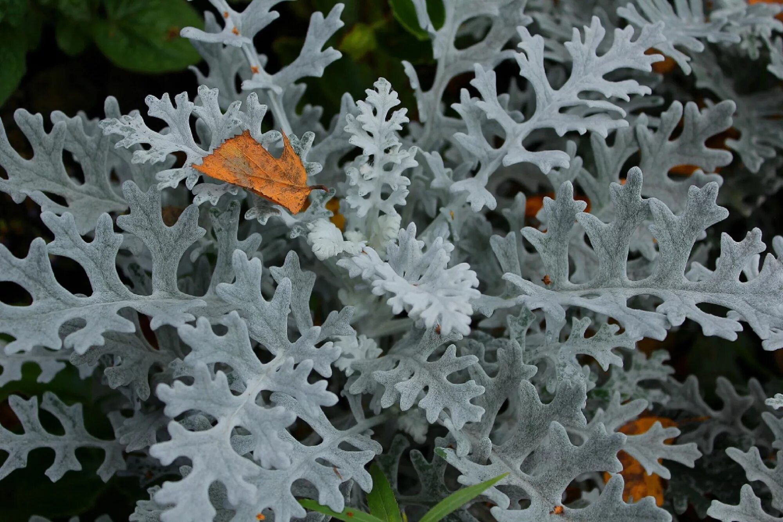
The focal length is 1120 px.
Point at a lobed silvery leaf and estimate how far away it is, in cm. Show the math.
Pixel: (555, 100)
Edges: (451, 185), (660, 25)
Size in the image = √((660 - 451)² + (185 - 25)²) = 263 px
Physical size ≈ 9.4 cm
Distance = focal length · physical size / size in the image = 1120 · 9.4 / 263 = 40.0 cm
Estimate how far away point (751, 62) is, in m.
0.503
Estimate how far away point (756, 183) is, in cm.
49.2
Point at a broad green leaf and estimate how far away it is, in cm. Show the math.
Pixel: (382, 497)
Edges: (372, 463), (390, 521)
Size in the image = √((390 - 372)² + (521 - 463)²) = 61 px
Physical size ≈ 2.0 cm
Distance = focal length · physical size / size in the image = 1120 · 2.0 / 61 = 36.7 cm
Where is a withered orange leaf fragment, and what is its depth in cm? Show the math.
Pixel: (260, 170)
Edges: (212, 153), (326, 189)
Size in the image = √((326 - 212)² + (189 - 153)²) = 120 px
Physical size ≈ 3.9 cm
Distance = focal length · physical size / size in the image = 1120 · 3.9 / 120 = 36.4 cm
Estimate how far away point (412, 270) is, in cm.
35.7
